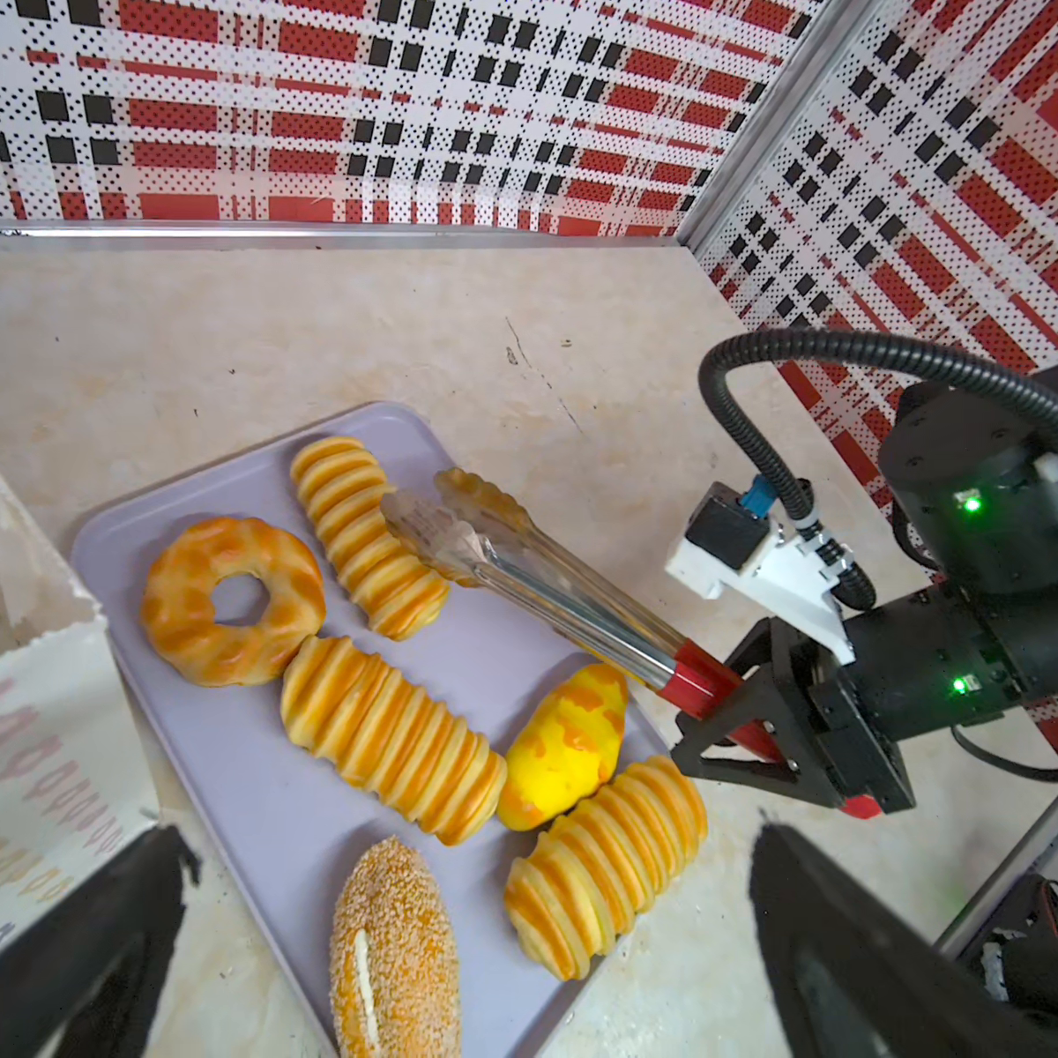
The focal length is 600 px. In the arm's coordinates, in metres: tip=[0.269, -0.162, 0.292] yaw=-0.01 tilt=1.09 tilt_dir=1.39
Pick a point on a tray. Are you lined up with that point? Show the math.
Tray: at (293, 828)
Spot straight below the gripper: (291, 932)
Error right in the image ≈ -0.006 m
Error up in the image ≈ 0.046 m
Image right, in the arm's axes = (cos(yaw), sin(yaw)) = (cos(-0.01), sin(-0.01)) = (1.000, -0.010)
Image up, in the arm's axes = (-sin(yaw), cos(yaw)) = (0.010, 1.000)
Move = error right * image right + error up * image up = -0.006 * (1.000, -0.010) + 0.046 * (0.010, 1.000) = (-0.006, 0.046) m
Target = tip + move = (0.269, -0.162) + (-0.006, 0.046) = (0.263, -0.116) m
Distance to move = sqrt((-0.006)^2 + 0.046^2) = 0.046 m
Lined up (within 0.02 m)? 0.046 >= 0.02, so no
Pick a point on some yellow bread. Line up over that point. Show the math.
Yellow bread: at (405, 751)
Spot straight below the gripper: (291, 932)
Error right in the image ≈ 0.047 m
Error up in the image ≈ 0.079 m
Image right, in the arm's axes = (cos(yaw), sin(yaw)) = (cos(-0.01), sin(-0.01)) = (1.000, -0.010)
Image up, in the arm's axes = (-sin(yaw), cos(yaw)) = (0.010, 1.000)
Move = error right * image right + error up * image up = 0.047 * (1.000, -0.010) + 0.079 * (0.010, 1.000) = (0.048, 0.079) m
Target = tip + move = (0.269, -0.162) + (0.048, 0.079) = (0.317, -0.083) m
Distance to move = sqrt(0.048^2 + 0.079^2) = 0.092 m
Already lined up (within 0.02 m)? 0.092 >= 0.02, so no
